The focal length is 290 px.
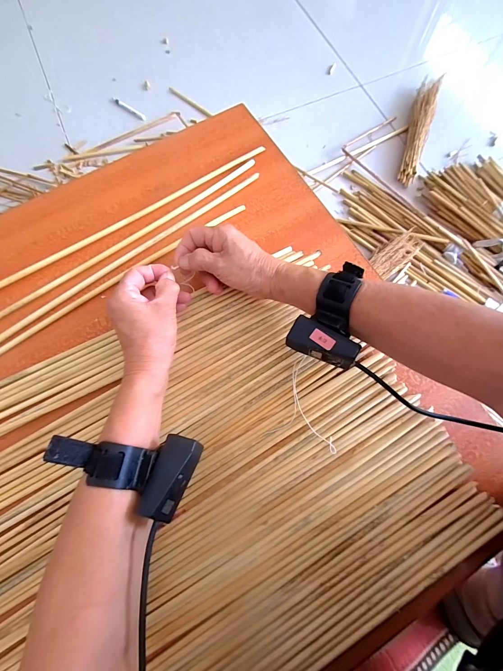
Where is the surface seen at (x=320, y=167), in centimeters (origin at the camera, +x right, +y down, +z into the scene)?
(17.5, -42.5, 74.7)

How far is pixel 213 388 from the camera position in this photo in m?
0.36

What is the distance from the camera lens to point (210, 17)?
0.90m

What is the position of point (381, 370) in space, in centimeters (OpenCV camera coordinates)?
(16.3, 4.4, 36.7)

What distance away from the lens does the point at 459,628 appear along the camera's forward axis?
0.46m

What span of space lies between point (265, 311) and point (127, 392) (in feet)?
0.62

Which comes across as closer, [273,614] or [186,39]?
[273,614]

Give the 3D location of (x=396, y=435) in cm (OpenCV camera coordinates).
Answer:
(17.0, 11.7, 34.4)

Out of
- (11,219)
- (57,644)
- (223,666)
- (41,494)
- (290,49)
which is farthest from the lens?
(290,49)

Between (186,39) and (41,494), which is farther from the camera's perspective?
(186,39)

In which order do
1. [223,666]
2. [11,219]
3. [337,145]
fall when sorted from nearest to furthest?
[223,666], [11,219], [337,145]

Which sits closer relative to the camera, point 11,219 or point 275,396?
point 275,396

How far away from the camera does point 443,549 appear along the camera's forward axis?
1.035ft

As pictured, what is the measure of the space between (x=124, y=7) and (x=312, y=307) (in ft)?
4.15

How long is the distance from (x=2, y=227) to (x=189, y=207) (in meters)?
0.28

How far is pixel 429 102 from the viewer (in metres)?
0.73

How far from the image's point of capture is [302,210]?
0.44 m

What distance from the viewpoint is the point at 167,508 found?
0.844ft

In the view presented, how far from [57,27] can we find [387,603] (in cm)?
154.7

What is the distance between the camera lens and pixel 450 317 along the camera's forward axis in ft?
0.80

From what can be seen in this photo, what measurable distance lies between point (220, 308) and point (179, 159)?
0.857ft

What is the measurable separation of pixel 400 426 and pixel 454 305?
165mm

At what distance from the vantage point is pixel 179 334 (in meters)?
0.38
